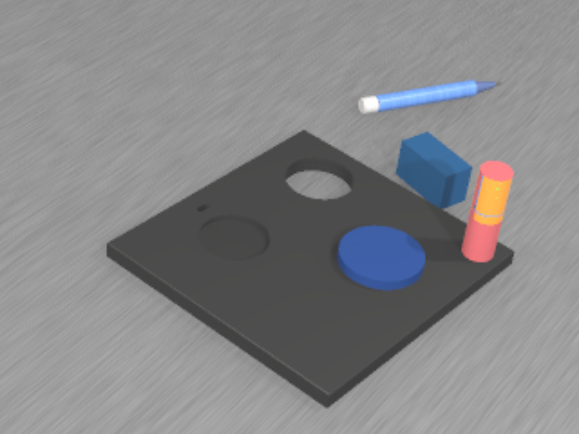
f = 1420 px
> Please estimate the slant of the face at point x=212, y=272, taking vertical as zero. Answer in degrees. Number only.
90
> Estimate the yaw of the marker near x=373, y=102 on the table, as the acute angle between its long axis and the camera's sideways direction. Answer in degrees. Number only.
24
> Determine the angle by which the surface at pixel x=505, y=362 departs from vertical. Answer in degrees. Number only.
90
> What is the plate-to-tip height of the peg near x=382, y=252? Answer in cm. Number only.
0.7
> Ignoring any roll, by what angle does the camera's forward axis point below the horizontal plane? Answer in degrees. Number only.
38
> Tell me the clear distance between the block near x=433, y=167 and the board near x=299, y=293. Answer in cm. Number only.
1.0
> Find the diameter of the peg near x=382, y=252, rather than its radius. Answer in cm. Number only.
5.4
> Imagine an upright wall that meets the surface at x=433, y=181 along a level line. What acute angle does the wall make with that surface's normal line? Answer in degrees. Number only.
89
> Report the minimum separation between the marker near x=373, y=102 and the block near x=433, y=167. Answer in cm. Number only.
6.3
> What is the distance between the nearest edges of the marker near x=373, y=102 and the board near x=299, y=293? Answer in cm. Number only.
5.8
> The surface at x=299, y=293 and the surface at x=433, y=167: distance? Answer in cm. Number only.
14.9
